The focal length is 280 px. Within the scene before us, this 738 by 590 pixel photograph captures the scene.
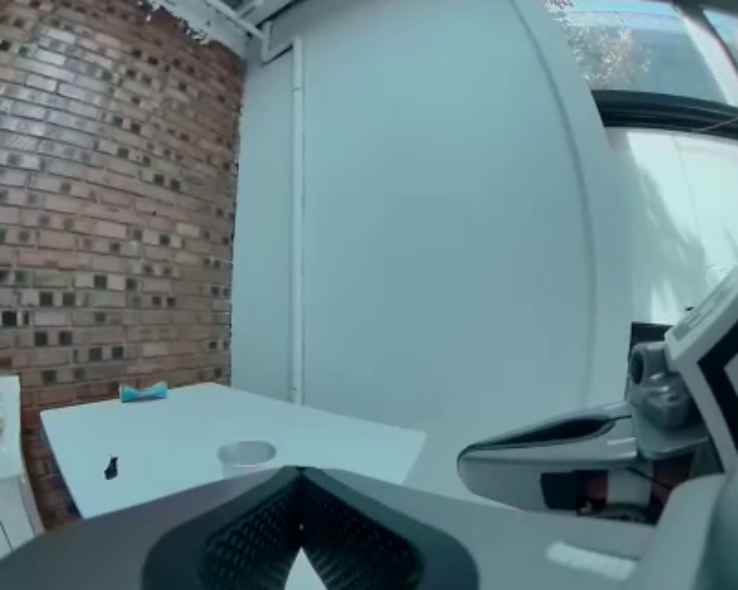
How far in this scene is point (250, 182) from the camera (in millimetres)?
1156

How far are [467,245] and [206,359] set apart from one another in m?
1.047

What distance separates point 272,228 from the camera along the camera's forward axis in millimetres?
1077

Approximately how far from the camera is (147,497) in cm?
23.4

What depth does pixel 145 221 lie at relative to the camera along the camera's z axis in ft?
2.585

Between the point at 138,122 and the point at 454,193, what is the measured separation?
114.2 cm

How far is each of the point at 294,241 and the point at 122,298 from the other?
0.648 meters

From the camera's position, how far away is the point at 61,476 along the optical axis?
40.7cm

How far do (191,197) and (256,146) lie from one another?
404 millimetres

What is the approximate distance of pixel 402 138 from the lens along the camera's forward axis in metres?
0.880

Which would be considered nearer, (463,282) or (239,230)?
(463,282)

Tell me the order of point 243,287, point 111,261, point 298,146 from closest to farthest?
point 111,261, point 298,146, point 243,287

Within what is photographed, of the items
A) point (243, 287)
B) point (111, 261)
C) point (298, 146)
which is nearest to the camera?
point (111, 261)

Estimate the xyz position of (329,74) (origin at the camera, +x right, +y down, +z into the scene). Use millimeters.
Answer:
(-115, -925, 1020)

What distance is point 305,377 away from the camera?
37.43 inches

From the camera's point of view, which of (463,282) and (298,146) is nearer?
(463,282)

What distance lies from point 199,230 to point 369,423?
0.985m

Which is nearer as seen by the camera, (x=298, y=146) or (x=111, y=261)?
(x=111, y=261)

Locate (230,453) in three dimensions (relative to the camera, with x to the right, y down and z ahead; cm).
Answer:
(-16.6, 19.8, 28.0)

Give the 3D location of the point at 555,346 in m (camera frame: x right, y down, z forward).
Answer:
(0.482, 0.117, 0.675)

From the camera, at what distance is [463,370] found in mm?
758

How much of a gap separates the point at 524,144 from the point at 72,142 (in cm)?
137.6

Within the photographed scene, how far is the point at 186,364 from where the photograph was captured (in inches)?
35.73
